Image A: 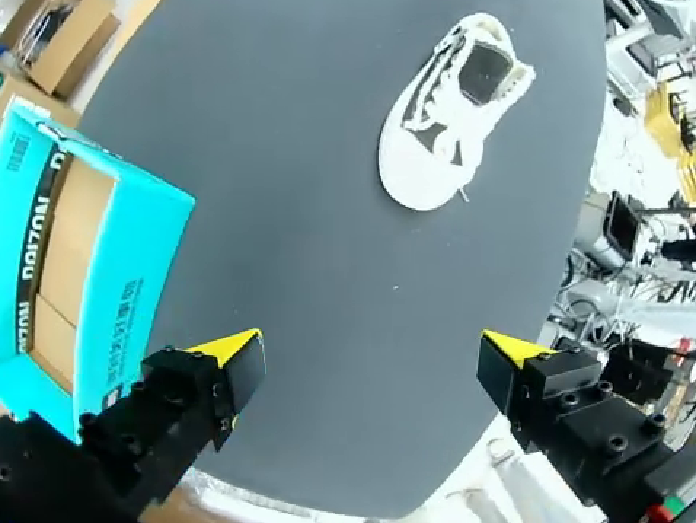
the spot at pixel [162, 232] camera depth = 25.2 centimetres
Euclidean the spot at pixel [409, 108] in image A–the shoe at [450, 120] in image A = 4.9 centimetres
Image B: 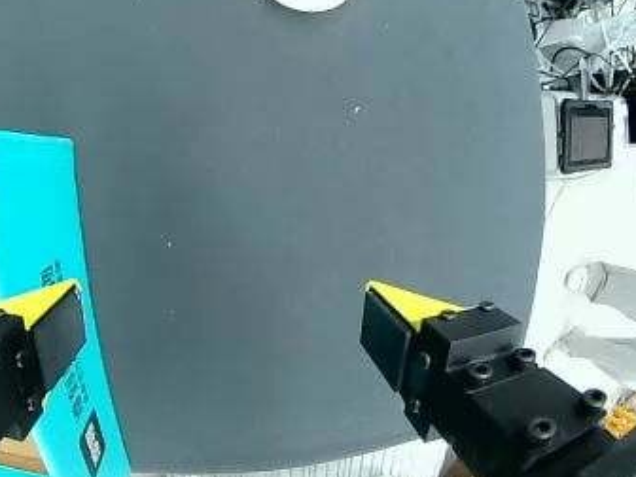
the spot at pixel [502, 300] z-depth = 40.9 centimetres
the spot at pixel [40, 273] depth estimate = 20.2 centimetres
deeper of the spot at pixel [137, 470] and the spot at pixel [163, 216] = the spot at pixel [137, 470]
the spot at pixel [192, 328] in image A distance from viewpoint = 31.0 centimetres
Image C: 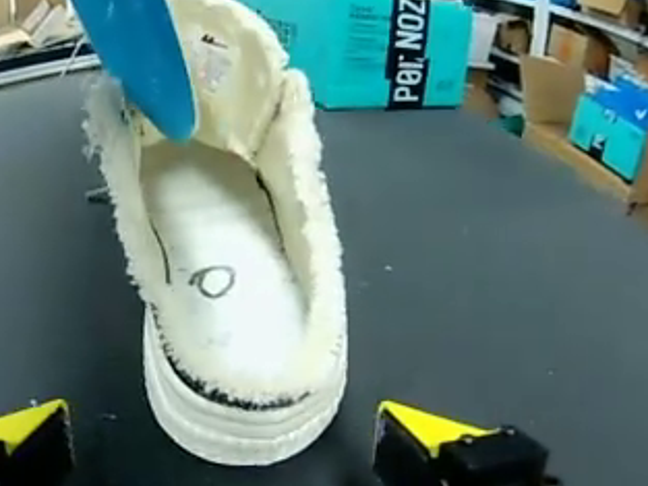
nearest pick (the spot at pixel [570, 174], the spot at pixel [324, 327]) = the spot at pixel [324, 327]
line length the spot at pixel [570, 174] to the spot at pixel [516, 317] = 29.8 centimetres
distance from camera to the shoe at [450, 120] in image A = 24.1 centimetres
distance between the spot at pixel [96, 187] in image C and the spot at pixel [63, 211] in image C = 4.1 centimetres
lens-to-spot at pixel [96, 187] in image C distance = 29.4 centimetres
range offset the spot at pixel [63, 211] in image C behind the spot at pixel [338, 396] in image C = 10.2 centimetres
